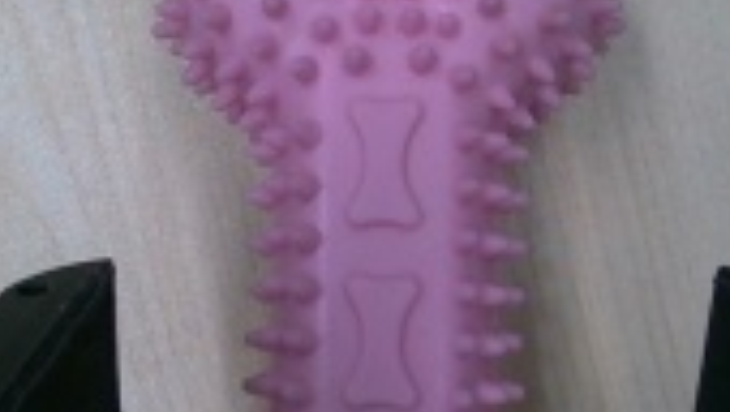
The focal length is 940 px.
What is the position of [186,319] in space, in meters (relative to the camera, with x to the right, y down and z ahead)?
(-0.026, 0.017, 0.136)

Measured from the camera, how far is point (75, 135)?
0.457 feet

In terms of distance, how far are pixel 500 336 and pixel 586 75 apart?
0.034 metres

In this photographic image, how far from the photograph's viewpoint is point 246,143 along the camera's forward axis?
0.454 ft

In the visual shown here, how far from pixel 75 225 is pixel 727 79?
9.7 cm

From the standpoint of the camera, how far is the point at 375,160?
110 mm

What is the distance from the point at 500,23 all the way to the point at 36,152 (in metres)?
0.072

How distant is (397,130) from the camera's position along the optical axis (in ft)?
0.362

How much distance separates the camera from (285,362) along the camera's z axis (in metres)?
0.110

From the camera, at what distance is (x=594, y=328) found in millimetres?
134

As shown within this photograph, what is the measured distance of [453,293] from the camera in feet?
0.358

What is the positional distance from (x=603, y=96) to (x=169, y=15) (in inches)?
2.48

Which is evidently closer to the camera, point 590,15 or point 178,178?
point 590,15

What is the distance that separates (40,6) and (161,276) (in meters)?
0.046

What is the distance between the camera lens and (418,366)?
0.353 ft

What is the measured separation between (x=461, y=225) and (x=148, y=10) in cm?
6.2

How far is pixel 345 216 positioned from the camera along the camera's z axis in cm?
11.0

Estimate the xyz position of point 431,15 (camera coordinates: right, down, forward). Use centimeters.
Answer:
(0.8, -2.2, 11.2)

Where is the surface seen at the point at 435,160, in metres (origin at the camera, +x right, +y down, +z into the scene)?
(0.008, -0.005, 0.111)
